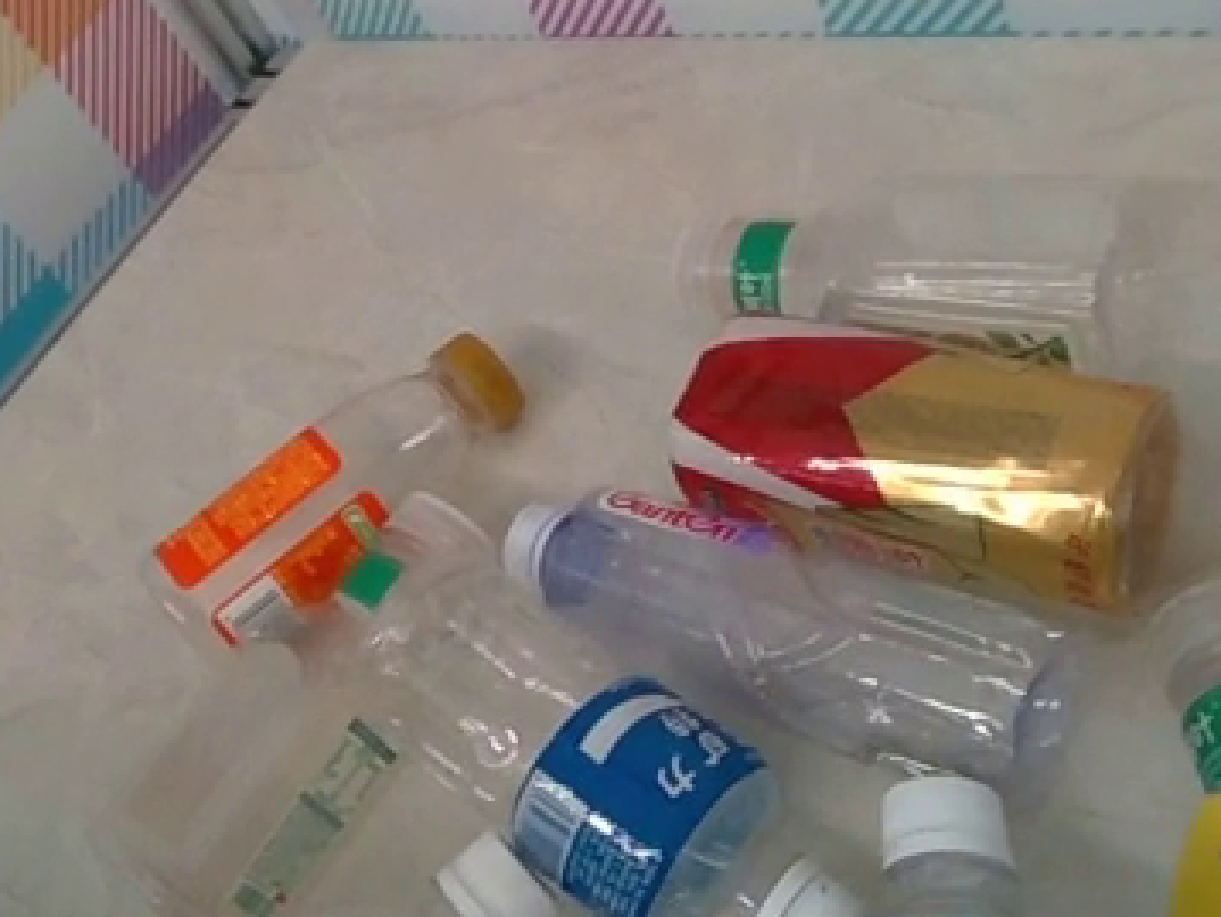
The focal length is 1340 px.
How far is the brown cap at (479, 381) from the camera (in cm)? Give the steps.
Physical size ≈ 4.0 cm
Edge pixels: (448, 344), (514, 422)
Size in the image = √((514 - 448)² + (422 - 344)²) = 102 px
Distance = focal length × physical size / size in the image = 1340 × 4.0 / 102 = 52.5 cm
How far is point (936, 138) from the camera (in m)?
0.55
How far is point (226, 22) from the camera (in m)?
0.89
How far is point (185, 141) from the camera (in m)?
0.91
